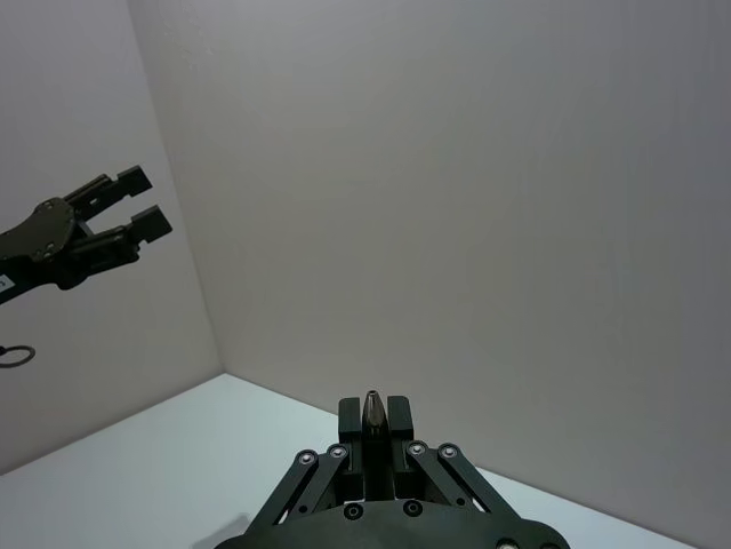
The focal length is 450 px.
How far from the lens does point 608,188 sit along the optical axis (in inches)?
12.89

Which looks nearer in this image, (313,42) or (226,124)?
(313,42)

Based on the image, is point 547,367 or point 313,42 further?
point 313,42

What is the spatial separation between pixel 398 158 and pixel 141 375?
2.096 feet

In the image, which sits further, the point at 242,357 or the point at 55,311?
the point at 242,357

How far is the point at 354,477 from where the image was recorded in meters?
0.13

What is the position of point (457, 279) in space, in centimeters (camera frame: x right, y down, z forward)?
(9.5, 0.5, 44.8)

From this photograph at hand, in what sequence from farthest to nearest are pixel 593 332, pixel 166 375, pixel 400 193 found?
pixel 166 375 → pixel 400 193 → pixel 593 332

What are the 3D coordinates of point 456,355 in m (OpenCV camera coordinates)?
(0.100, 0.085, 0.476)

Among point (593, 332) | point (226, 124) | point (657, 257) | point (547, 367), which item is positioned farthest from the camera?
point (226, 124)

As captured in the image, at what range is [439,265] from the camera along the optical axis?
1.509 feet

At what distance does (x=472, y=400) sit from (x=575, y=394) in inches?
4.52

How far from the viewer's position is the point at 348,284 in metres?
0.57

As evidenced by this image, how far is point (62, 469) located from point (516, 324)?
0.69m

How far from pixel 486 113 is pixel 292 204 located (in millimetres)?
308

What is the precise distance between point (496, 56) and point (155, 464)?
2.151ft

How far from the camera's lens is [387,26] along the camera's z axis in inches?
16.74

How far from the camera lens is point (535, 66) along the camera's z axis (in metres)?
0.34

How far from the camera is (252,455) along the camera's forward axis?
59.8 centimetres

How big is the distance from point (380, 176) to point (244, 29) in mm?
294

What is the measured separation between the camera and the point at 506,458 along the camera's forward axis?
46.6 cm

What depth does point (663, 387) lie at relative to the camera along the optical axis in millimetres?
338

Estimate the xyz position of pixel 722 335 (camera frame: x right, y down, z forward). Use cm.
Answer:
(24.5, 4.1, 30.2)
